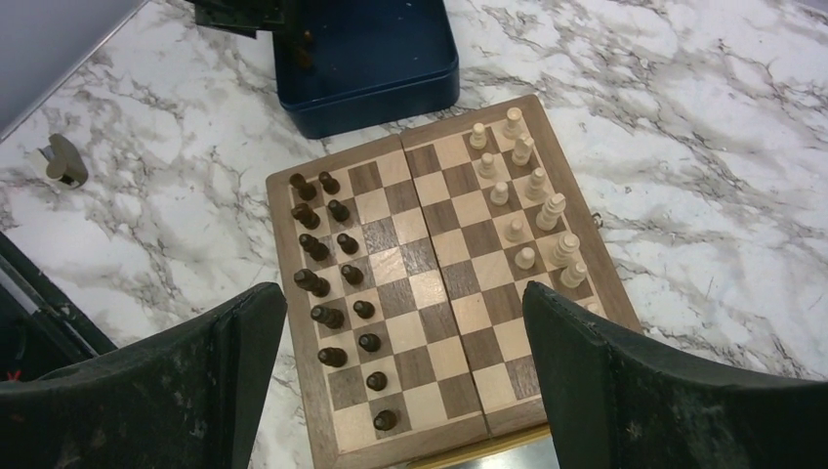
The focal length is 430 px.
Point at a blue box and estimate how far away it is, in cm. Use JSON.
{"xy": [378, 36], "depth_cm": 49.9}
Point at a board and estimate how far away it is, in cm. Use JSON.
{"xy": [443, 283], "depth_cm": 37.5}
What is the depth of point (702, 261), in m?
0.378
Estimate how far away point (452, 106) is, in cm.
45.8
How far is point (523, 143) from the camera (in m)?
0.369
